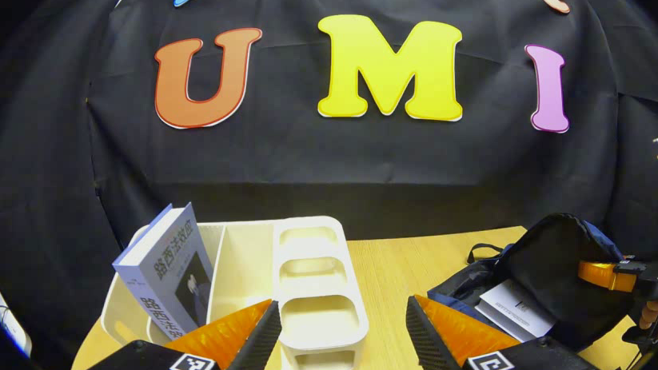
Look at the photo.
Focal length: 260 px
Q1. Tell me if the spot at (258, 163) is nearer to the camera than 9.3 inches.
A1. no

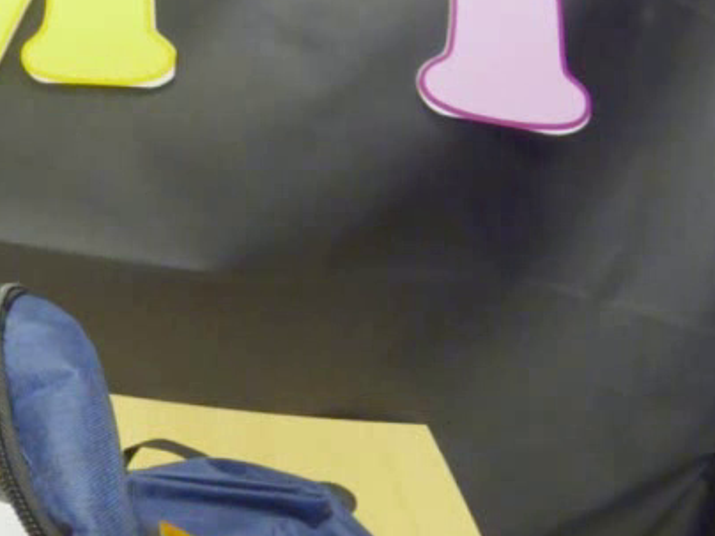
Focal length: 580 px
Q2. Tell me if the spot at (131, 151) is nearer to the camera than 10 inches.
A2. no

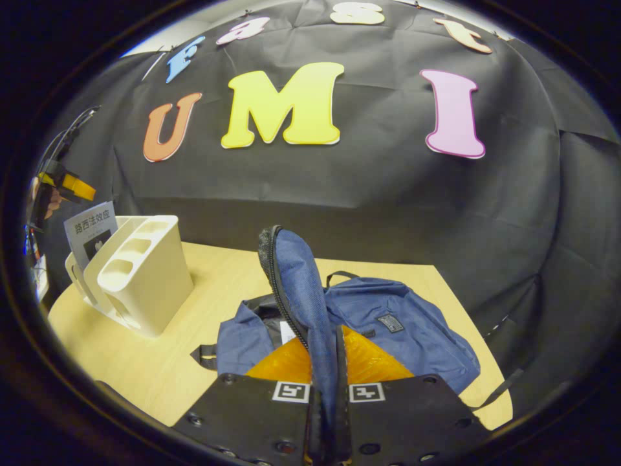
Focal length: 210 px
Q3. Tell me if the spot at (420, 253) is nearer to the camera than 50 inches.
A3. yes

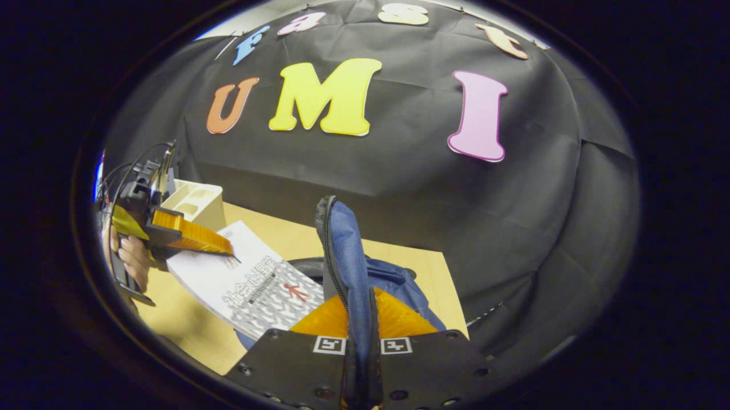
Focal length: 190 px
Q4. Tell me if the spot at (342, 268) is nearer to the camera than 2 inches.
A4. no

